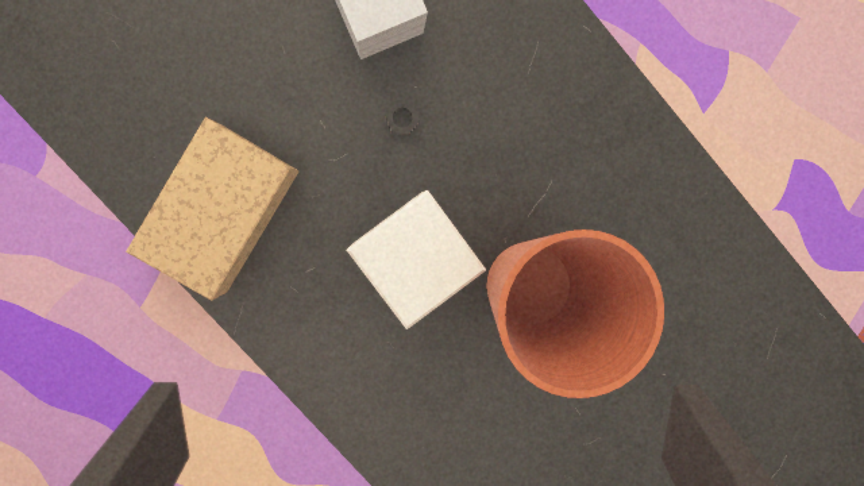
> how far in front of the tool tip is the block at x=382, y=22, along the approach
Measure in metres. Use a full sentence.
Along the gripper's pointing direction, the block at x=382, y=22 lies ahead of the fingertips by 0.197 m.
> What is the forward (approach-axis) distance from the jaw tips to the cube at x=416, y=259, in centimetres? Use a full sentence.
In the pointing direction, the distance still to close between the jaws and the cube at x=416, y=259 is 15.3 cm.
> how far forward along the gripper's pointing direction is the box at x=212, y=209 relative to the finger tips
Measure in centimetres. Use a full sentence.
The remaining forward travel before the fingers are even with the box at x=212, y=209 is 16.9 cm.
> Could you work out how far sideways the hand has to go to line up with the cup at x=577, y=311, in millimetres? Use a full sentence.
The sideways correction needed to align the end effector with the cup at x=577, y=311 is 78 mm to the right.
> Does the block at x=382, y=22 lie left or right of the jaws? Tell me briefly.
The block at x=382, y=22 lies to the gripper's left.
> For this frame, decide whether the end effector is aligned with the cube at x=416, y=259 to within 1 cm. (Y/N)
N
